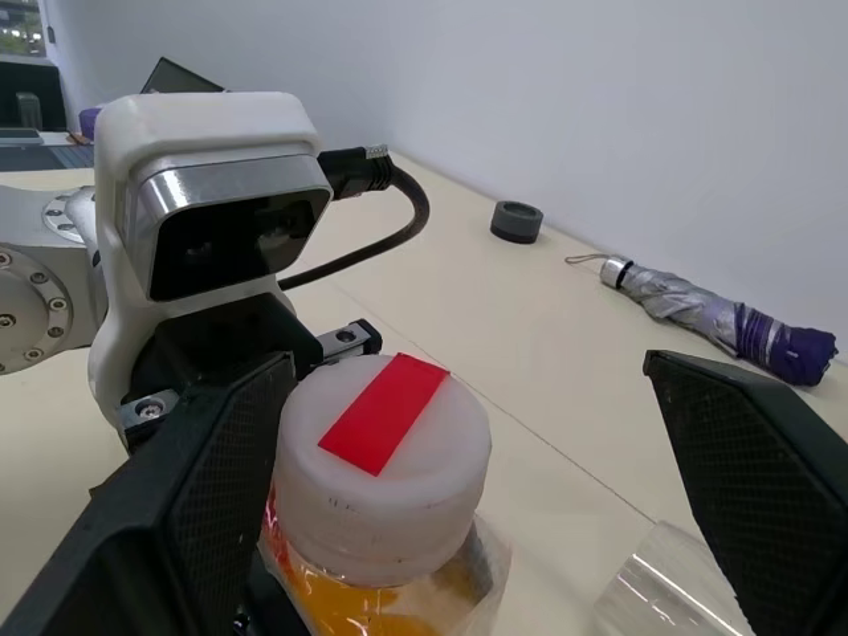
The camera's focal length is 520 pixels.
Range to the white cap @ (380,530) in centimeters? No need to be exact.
9
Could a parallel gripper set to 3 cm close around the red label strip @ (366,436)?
yep
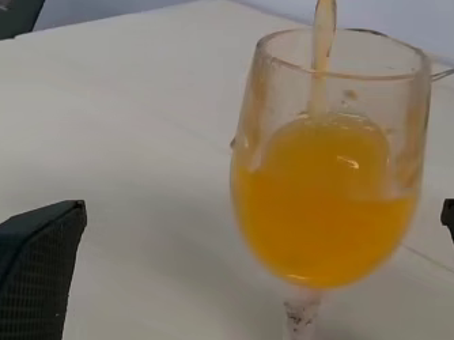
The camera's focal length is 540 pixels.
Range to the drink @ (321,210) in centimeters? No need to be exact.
17
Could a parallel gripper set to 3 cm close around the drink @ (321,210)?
nope
